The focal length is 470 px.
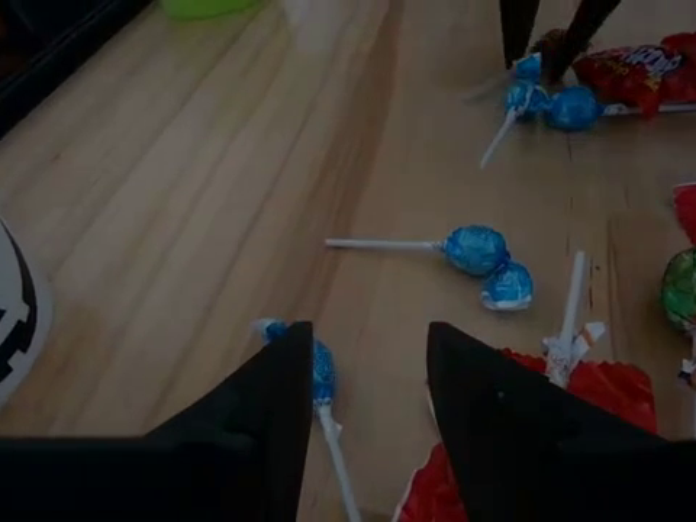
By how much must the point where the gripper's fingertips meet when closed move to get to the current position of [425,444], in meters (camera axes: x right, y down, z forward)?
(0.019, 0.040, 0.045)

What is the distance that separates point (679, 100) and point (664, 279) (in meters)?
0.13

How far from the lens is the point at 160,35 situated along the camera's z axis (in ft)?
1.33

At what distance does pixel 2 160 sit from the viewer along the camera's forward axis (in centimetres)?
31.0

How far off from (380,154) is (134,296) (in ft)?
0.47

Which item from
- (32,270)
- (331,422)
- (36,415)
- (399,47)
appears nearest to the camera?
(331,422)

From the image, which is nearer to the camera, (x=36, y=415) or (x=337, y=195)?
(x=36, y=415)

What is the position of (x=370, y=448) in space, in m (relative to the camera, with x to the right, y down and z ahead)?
(0.007, 0.063, 0.156)

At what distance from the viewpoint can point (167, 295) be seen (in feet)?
0.69

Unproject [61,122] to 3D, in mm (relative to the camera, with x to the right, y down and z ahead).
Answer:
(-206, -100, 331)

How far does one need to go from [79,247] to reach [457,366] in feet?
0.74

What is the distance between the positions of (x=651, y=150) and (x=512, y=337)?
0.428 feet

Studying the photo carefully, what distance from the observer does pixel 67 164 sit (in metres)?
0.29

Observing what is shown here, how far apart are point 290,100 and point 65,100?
186 mm

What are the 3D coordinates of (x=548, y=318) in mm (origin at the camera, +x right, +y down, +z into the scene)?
(76, 22, 178)

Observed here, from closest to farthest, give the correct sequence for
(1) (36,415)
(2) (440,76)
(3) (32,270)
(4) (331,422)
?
(4) (331,422) → (1) (36,415) → (3) (32,270) → (2) (440,76)

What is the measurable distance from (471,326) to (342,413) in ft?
0.19

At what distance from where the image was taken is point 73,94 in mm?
357

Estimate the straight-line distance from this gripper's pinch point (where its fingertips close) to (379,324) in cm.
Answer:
7.8

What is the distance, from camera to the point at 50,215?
26.2 centimetres

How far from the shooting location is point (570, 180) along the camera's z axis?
0.733ft

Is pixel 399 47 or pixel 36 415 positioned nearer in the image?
pixel 36 415

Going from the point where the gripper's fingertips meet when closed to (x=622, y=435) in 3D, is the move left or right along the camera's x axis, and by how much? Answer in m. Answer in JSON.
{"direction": "right", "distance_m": 0.028}

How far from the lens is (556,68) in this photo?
265mm

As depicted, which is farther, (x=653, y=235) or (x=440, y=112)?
(x=440, y=112)

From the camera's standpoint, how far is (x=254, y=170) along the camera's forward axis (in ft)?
0.86

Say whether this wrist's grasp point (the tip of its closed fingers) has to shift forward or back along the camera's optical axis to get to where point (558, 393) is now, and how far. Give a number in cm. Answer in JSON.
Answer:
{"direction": "back", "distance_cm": 3.8}
